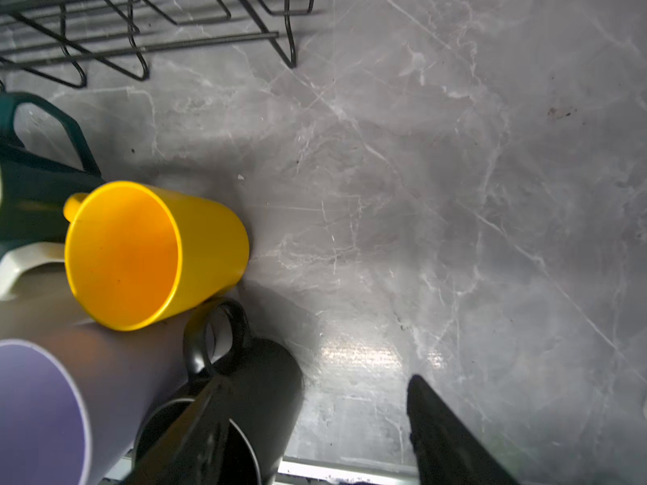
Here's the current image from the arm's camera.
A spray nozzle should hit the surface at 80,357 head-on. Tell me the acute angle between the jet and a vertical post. 85°
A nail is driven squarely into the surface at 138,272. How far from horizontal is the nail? 3°
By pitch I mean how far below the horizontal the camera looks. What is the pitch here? 81°
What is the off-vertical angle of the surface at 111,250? 1°
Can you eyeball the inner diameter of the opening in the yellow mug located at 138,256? 3.0 in
